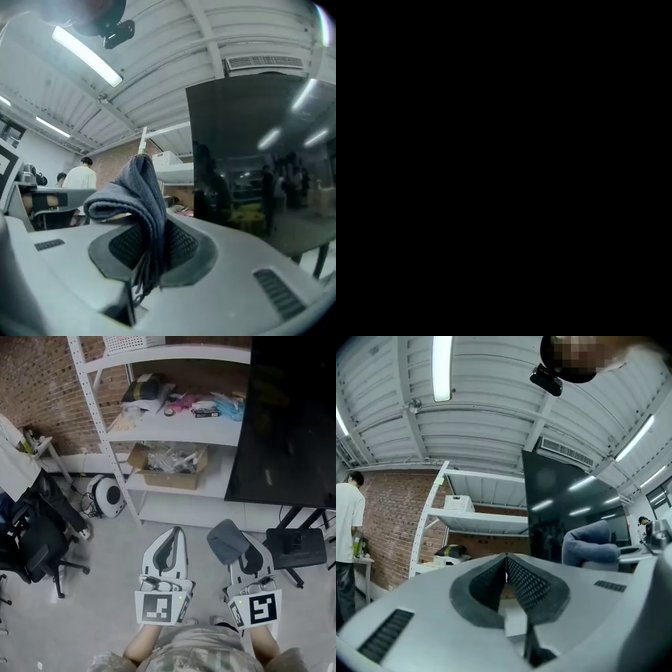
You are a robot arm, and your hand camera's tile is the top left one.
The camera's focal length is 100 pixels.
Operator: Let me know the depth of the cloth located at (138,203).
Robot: 8.7 centimetres
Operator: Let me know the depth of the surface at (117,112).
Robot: 181.9 centimetres
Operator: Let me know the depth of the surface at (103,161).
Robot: 270.3 centimetres
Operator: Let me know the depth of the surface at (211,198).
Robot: 27.7 centimetres
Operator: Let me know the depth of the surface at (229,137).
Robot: 29.4 centimetres
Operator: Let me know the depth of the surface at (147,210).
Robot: 8.9 centimetres
